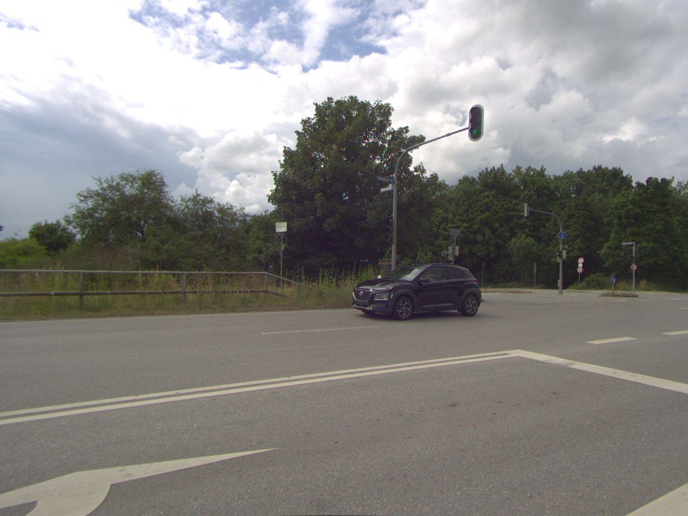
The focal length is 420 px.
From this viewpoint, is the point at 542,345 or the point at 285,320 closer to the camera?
the point at 542,345

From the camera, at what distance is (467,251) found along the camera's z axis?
52843mm

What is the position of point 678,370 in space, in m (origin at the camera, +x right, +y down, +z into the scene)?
(4.81, 1.55, 6.19)

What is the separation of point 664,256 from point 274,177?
4104 cm

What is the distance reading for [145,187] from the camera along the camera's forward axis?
76.3ft

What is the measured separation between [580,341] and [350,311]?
238 inches

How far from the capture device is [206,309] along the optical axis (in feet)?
39.2

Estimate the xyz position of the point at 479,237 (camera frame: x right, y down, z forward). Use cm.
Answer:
(1621, -234, 5131)

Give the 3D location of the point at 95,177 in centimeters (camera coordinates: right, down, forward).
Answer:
(-1262, -391, 2121)

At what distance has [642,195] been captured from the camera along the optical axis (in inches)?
1725

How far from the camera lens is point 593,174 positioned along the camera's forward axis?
5818 cm

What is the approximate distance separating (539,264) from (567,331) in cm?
4292

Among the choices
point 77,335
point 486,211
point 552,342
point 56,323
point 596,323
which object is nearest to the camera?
point 77,335

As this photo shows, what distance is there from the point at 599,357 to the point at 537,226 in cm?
5044

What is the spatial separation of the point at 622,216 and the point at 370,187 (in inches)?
1364

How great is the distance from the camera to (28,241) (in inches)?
1711

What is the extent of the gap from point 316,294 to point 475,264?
45935 mm

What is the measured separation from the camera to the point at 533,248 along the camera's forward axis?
48.2 m

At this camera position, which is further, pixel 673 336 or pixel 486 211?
pixel 486 211

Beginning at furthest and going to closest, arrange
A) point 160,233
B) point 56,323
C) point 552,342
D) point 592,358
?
point 160,233 → point 56,323 → point 552,342 → point 592,358

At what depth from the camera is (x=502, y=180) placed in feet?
195

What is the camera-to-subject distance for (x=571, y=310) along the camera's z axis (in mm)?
14473
